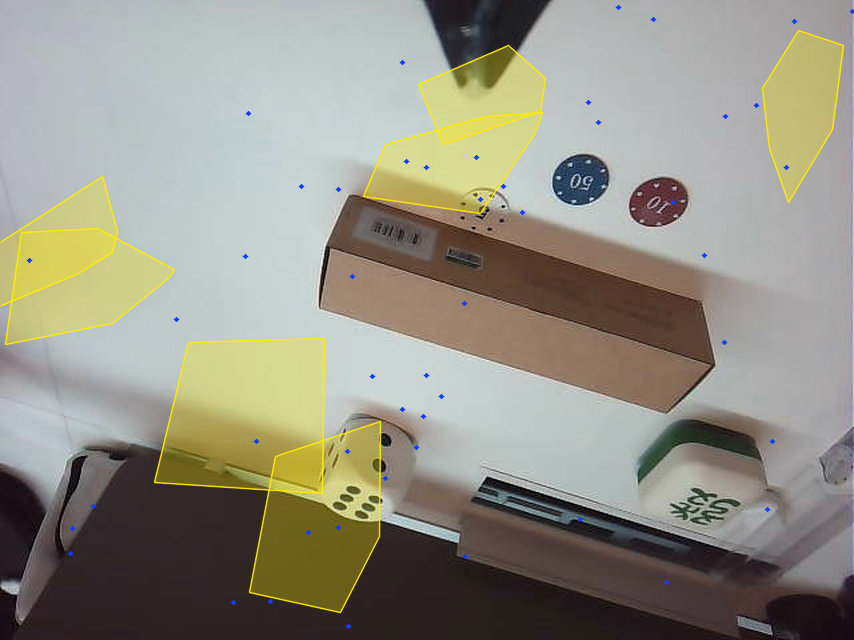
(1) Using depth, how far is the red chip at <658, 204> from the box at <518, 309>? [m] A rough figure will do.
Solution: 0.12 metres
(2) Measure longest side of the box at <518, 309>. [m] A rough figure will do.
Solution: 0.29 metres
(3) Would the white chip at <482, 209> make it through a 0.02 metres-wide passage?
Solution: no
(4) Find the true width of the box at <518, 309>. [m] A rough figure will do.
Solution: 0.09 metres
